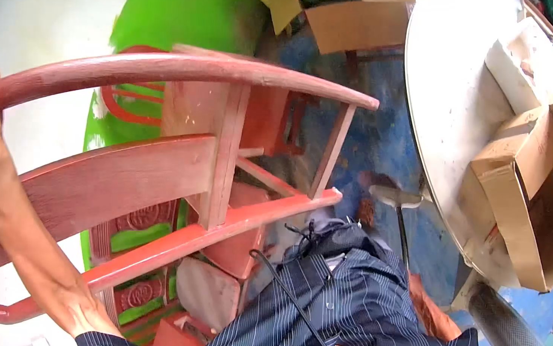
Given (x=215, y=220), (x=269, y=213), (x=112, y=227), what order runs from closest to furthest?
(x=215, y=220) < (x=269, y=213) < (x=112, y=227)

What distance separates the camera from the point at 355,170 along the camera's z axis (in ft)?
4.04

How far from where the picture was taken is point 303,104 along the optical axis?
1.19 meters

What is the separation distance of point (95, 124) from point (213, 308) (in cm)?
106.8

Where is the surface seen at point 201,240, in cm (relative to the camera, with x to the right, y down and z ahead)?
(-13.0, 11.4, 37.3)

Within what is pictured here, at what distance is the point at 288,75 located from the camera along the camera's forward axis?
33.2cm

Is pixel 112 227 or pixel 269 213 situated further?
pixel 112 227

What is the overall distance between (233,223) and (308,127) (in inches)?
38.47

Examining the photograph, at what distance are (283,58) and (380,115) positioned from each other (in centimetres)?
64.4

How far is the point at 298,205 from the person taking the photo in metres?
0.55

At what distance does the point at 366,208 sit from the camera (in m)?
1.17

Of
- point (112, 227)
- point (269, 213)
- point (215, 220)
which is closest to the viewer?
point (215, 220)

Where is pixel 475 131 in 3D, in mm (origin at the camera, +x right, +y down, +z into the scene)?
(578, -139, 477)

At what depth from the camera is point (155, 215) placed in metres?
0.93

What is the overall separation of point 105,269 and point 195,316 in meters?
1.14

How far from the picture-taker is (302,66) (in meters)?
1.29

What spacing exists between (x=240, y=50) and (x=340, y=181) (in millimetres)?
988

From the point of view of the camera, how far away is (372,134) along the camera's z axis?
1.19 meters

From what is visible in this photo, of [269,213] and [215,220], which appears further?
[269,213]

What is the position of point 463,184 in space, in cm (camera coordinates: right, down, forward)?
(48.6, 1.5, 45.3)

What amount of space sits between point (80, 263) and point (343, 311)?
99.0 centimetres

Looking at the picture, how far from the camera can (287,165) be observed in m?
1.31

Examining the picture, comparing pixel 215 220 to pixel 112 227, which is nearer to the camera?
pixel 215 220
